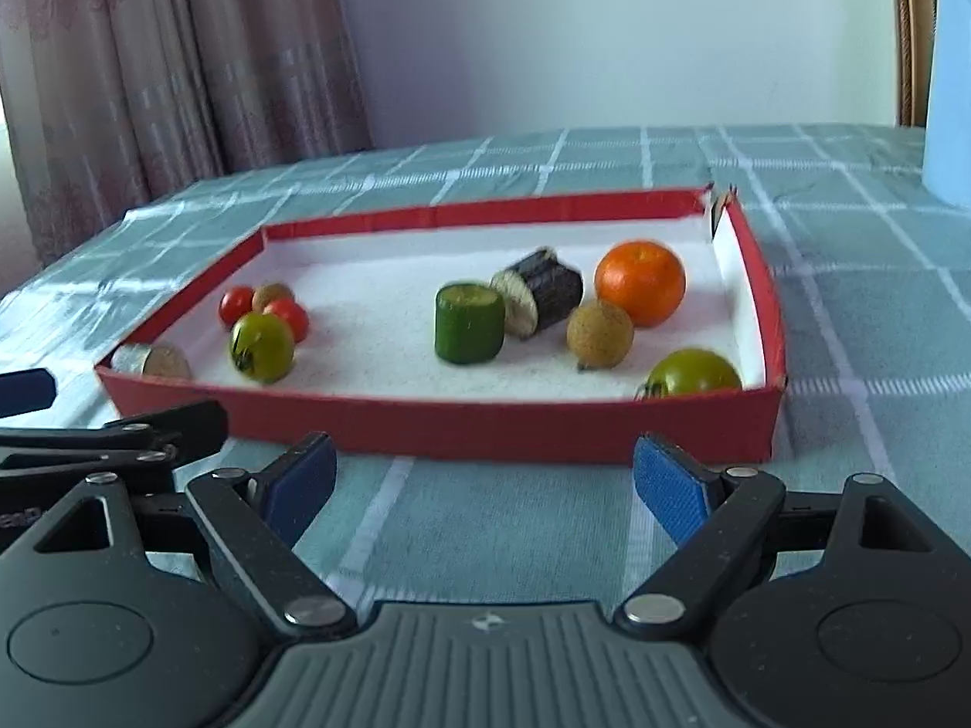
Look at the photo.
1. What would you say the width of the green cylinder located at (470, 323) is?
1.3 inches
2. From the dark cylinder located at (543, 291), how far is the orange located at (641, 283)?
1.8 inches
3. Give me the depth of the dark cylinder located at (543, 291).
10.5 inches
